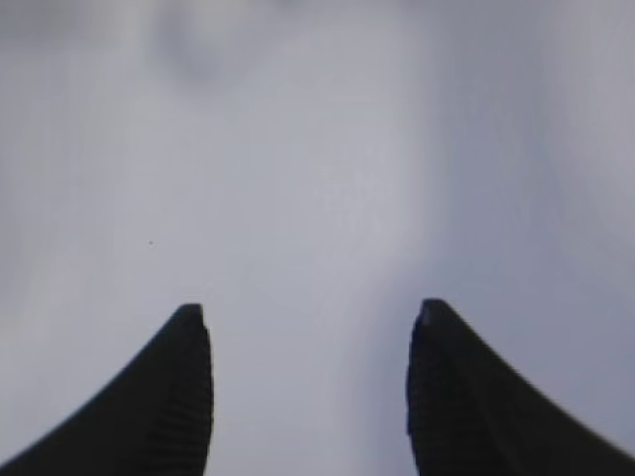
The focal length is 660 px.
[request] Quick one: depth of point (x=530, y=57)?
[reply] 23.5 centimeters.
[request] In this photo, does point (x=168, y=45) lie less than 11 centimeters from the point the shot was taken from? Yes or no?
[reply] No.
[request] What's the z-distance of point (x=283, y=210) from the camera?
[reply] 26.9 centimeters.
[request] What's the camera's distance to point (x=558, y=376)?
[reply] 28.7 centimeters.
[request] Depth to point (x=400, y=252), please.
[reply] 27.1 centimeters.
[request] Range to point (x=555, y=134)?
[reply] 24.6 centimeters.
[request] Compute the norm of the vector from point (x=400, y=252) to point (x=168, y=45).
[reply] 12.2 centimeters.
[request] How far is point (x=102, y=8) located from point (x=530, y=57)?
[reply] 15.8 centimeters.
